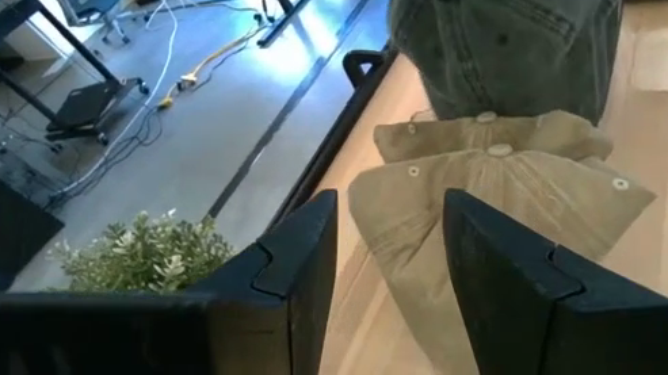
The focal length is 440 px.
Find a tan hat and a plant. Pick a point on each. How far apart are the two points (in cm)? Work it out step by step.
Tan hat: pixel (557, 133), depth ≈ 29.9 cm
Plant: pixel (153, 255), depth ≈ 33.9 cm
Offset in the image plane ≈ 30.9 cm
Depth offset = 33.9 − 29.9 = 4.0 cm
Total distance = √(offset in the image plane² + depth offset²) = √(30.9² + 4.0²) = 31.2 cm
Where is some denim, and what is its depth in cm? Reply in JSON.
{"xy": [508, 45], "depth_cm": 35.6}
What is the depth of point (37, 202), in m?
2.560
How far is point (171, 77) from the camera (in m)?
3.357
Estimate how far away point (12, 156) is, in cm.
257.8
